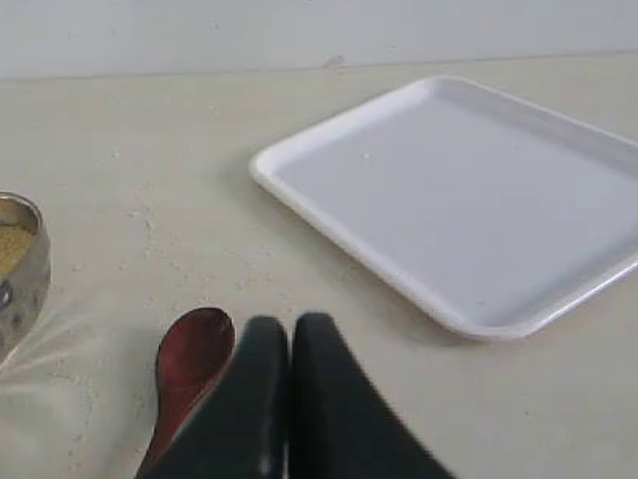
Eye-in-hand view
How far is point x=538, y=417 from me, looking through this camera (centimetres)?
35.7 cm
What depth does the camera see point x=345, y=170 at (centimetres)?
54.9 cm
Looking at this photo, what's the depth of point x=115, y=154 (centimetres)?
62.9 cm
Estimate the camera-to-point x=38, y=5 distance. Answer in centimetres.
73.7 cm
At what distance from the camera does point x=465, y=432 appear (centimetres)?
35.6 cm
